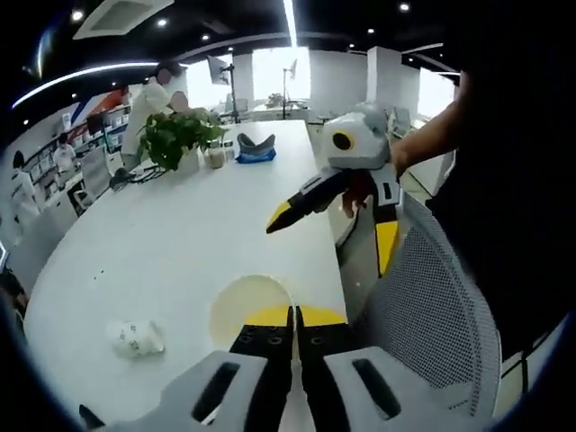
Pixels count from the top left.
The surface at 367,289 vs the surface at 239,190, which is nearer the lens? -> the surface at 367,289
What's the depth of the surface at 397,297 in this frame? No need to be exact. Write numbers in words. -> two hundred sixty-one millimetres
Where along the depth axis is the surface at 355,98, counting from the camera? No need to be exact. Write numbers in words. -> four thousand four hundred eighty-nine millimetres
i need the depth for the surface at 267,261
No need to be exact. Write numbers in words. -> three hundred sixty-nine millimetres
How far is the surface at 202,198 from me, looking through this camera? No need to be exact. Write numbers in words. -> five hundred seventy-three millimetres
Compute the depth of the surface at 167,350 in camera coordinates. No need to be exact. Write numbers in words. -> two hundred two millimetres
